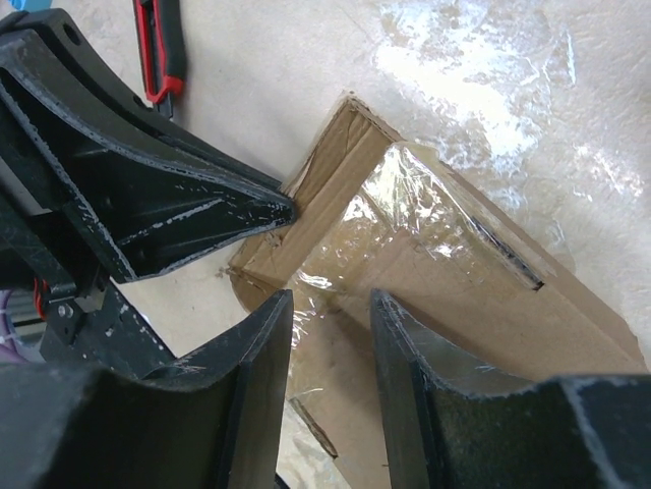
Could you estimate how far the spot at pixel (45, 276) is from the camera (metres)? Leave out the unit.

0.153

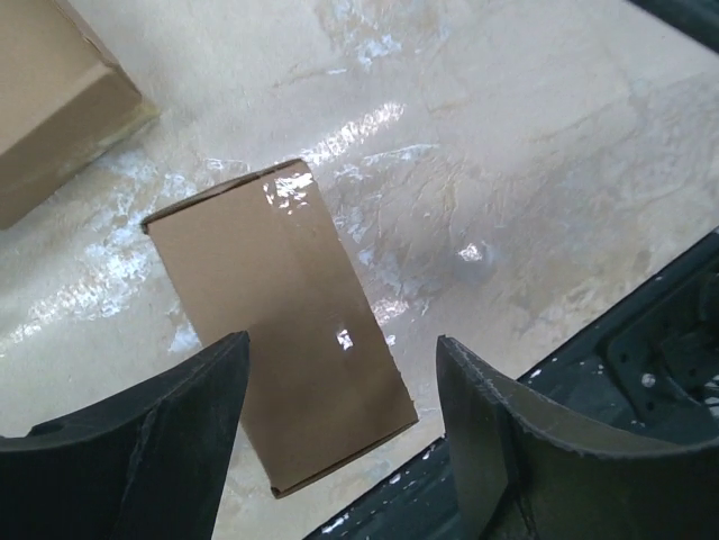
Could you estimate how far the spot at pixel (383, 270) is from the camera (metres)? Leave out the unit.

0.270

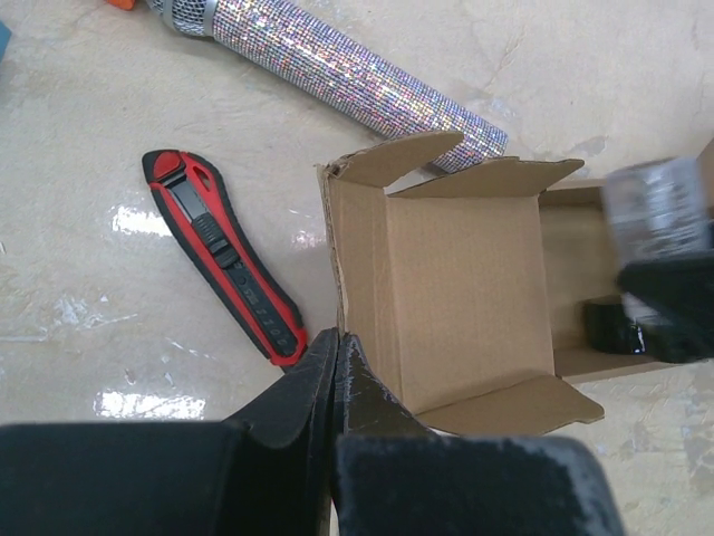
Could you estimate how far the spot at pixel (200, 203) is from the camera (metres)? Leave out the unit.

0.247

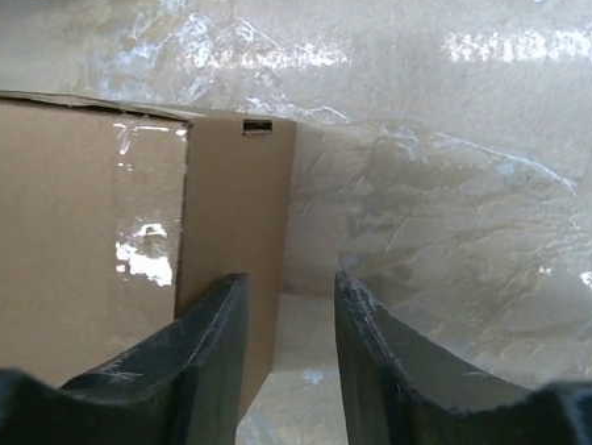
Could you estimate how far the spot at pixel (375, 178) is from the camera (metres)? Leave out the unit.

0.198

